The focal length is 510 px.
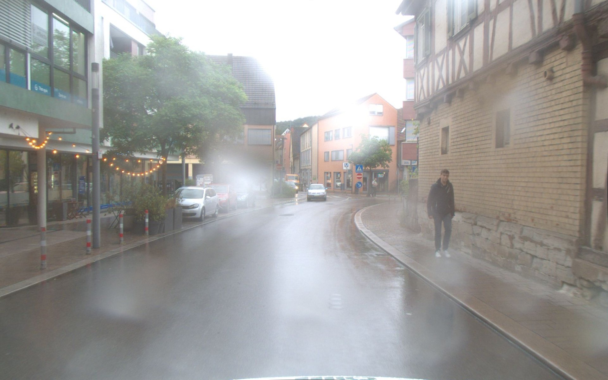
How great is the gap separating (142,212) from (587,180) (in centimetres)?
1364

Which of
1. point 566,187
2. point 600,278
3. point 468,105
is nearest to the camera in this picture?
point 600,278

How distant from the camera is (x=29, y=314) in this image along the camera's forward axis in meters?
9.59

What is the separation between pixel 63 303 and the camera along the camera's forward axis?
11.6 metres

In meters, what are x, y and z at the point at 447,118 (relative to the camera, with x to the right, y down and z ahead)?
(3.51, -1.64, 12.96)

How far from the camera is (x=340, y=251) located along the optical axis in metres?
12.4

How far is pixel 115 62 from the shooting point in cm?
1873

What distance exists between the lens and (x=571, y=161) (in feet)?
23.6

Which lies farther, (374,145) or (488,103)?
(374,145)

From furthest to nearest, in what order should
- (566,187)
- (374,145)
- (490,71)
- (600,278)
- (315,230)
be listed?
(374,145)
(315,230)
(490,71)
(566,187)
(600,278)

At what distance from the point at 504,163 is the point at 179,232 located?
12.0 metres

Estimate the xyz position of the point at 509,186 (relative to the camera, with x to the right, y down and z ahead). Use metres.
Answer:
(3.64, 0.00, 9.27)

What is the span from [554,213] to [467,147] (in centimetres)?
398

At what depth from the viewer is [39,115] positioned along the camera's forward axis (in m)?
12.7

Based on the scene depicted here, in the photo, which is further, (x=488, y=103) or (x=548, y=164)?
(x=488, y=103)

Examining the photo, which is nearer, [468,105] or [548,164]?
[548,164]

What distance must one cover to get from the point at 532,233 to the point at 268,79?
48.6 m

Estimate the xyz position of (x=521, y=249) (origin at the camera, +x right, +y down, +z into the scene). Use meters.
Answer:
(3.59, 1.01, 8.63)

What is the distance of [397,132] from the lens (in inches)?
2798

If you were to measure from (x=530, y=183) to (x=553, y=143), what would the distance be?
0.92 m

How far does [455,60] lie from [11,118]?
10401mm

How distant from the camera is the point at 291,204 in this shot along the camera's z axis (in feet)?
165

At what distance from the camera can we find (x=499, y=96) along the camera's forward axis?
9693 millimetres
